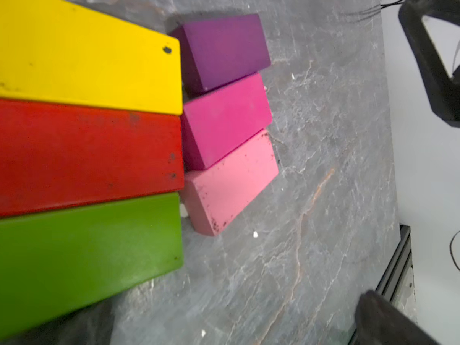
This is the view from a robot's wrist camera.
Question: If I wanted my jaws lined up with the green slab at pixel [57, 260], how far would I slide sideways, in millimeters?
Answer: Left 51 mm.

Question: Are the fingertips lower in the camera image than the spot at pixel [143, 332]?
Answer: No.

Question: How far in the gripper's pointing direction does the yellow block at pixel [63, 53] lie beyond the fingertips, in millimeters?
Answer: ~21 mm.

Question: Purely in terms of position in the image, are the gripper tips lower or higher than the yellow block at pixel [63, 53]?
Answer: Lower.

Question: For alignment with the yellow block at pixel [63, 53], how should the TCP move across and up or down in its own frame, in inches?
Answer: Left 2.0 in, up 3.1 in.

